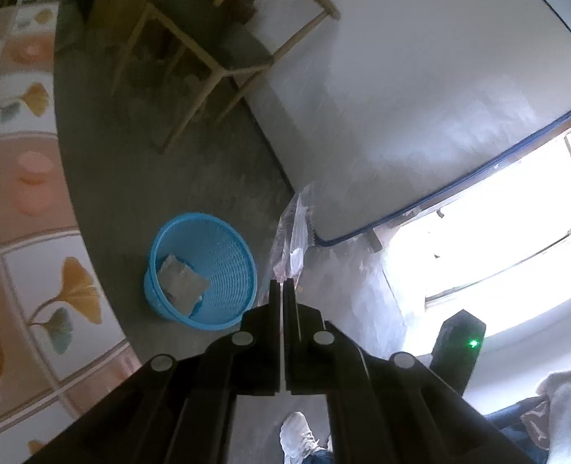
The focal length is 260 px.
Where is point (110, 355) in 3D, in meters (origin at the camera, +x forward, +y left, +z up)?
(0.130, 0.119, -0.086)

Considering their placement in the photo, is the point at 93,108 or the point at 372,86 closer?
the point at 93,108

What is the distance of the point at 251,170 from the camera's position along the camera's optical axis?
3.455ft

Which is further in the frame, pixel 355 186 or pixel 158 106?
pixel 355 186

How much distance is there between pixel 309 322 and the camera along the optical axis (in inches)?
3.52

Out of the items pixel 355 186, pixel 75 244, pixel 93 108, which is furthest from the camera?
pixel 355 186

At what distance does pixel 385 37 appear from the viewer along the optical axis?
31.03 inches

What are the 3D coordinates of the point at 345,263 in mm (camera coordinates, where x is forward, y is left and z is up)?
(1321, -318, -169)

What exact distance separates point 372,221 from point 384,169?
229 millimetres

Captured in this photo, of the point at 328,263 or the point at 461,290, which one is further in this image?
the point at 461,290

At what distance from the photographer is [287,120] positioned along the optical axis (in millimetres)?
1122

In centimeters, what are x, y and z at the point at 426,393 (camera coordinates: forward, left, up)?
(5.2, -3.9, -4.5)

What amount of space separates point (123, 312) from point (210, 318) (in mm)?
228

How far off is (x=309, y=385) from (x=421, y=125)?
1.058 meters

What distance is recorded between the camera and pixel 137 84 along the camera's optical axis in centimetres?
75.4

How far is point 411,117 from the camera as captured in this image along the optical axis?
858mm

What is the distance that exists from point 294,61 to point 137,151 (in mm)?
821

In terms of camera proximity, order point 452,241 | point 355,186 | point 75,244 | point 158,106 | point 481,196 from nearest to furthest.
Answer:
point 75,244, point 158,106, point 355,186, point 481,196, point 452,241

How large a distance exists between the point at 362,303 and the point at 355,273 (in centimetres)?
16.9

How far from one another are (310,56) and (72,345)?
4.110 feet

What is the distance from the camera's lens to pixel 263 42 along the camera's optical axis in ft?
3.535

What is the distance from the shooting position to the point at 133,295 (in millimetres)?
552

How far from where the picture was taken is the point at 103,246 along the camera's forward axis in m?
0.531
